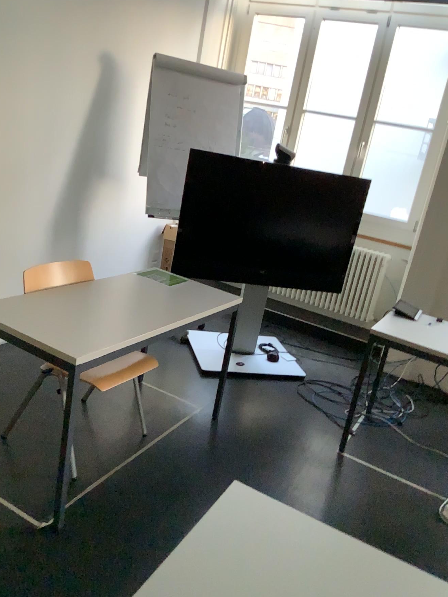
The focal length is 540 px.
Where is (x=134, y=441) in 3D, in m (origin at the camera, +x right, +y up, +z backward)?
(-0.44, -0.71, -2.69)

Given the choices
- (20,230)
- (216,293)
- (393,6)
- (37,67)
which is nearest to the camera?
(216,293)

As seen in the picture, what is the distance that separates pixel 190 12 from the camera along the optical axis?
13.7 ft

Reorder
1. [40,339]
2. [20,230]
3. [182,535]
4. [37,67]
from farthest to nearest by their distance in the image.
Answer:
[20,230]
[37,67]
[182,535]
[40,339]

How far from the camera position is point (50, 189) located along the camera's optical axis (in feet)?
11.2

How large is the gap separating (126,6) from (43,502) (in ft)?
10.0

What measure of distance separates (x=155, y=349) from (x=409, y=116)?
270 centimetres

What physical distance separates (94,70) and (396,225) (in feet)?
8.74

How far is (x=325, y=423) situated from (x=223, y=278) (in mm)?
1174

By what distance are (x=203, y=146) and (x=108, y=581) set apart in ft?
9.41

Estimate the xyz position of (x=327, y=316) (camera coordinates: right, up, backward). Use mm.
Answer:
(896, -158, -4667)

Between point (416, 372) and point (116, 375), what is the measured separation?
2.57 metres

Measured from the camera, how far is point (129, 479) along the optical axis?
242cm

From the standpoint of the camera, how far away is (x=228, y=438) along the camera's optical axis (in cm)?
287

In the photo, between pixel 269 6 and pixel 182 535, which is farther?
pixel 269 6

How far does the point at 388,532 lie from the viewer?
2.38 meters

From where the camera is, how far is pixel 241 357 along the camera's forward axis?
386 centimetres

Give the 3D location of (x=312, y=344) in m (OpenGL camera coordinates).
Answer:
(0.72, -0.38, -4.42)

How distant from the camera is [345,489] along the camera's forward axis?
2635 mm

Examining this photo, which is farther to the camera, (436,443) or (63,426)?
(436,443)

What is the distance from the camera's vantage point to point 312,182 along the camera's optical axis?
363 cm

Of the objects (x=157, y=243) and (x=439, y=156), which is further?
(x=157, y=243)

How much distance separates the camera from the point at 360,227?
15.1 ft
